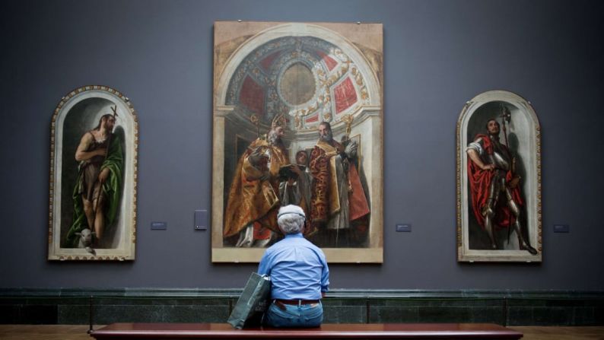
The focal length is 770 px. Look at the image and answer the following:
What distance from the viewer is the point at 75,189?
1310 cm

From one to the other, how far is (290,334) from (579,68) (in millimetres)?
8643

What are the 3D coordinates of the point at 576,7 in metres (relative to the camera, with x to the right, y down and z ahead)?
(4.90, -2.91, 13.81)

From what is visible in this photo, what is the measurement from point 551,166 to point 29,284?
9.21 m

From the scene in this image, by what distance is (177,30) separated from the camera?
44.1 ft

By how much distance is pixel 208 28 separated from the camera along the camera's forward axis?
44.1 feet

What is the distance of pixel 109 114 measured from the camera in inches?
521

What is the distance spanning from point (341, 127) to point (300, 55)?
4.69ft

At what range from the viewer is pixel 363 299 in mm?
13016

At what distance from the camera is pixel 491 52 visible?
1363cm

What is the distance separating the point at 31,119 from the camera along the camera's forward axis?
43.6ft

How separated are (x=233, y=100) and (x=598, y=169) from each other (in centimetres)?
650

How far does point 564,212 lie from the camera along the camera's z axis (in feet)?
44.2

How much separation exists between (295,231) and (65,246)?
630 cm

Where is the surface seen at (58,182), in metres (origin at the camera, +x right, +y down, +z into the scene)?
(-4.13, 0.22, 13.11)

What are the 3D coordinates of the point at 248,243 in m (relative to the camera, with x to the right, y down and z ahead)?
(-0.91, 1.25, 13.04)

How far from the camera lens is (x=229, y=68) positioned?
1321cm

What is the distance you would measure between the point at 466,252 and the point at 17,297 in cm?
761
